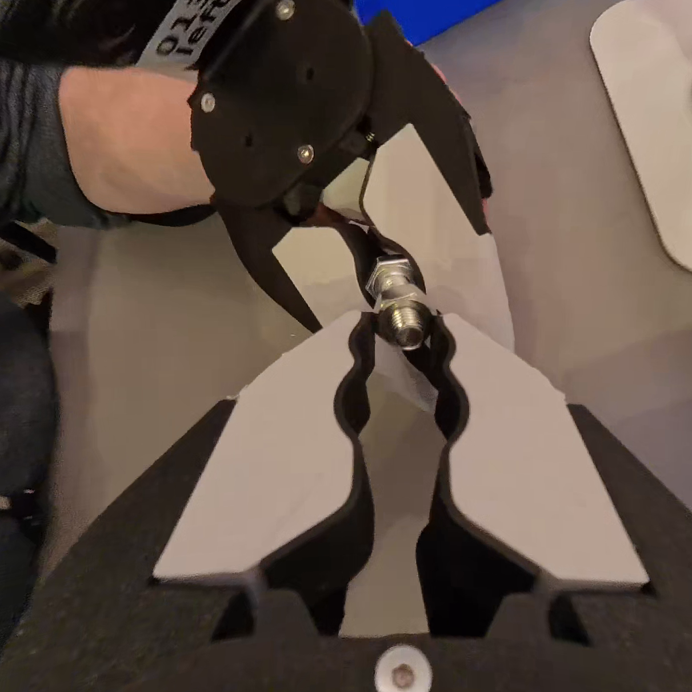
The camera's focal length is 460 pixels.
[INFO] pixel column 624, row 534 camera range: 63 mm.
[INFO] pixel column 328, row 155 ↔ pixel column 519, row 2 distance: 325 mm.
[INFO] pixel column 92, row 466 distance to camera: 356 mm.
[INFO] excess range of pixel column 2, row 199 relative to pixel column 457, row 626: 151 mm.
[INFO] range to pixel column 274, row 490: 75 mm.
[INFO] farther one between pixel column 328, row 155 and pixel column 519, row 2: Pixel column 519, row 2.
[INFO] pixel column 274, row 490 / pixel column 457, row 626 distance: 190 mm.
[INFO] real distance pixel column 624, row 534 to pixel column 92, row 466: 372 mm.
